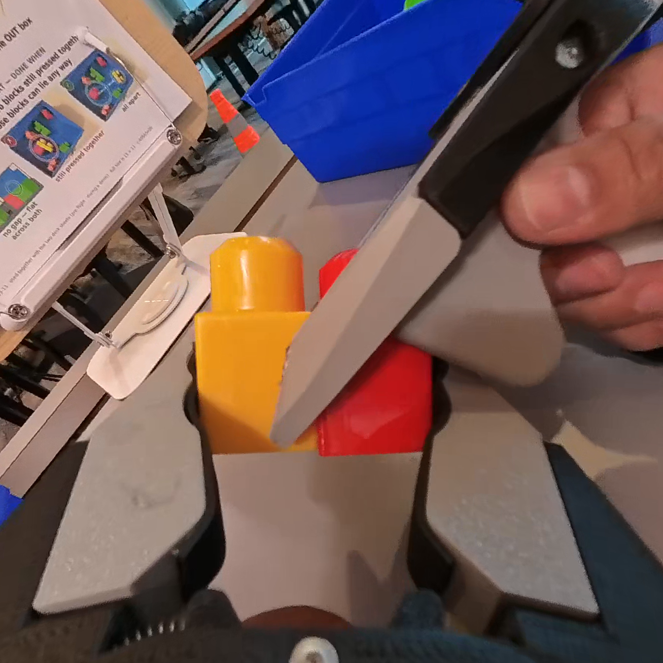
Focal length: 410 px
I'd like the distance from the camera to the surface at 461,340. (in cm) 10.2 cm
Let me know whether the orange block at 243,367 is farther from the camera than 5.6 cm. Yes
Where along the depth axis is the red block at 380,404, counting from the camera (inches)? 4.3 in
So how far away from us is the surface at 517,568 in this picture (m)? 0.061 m
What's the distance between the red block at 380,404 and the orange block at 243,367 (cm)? 3.8 cm
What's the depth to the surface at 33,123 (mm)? 320 mm
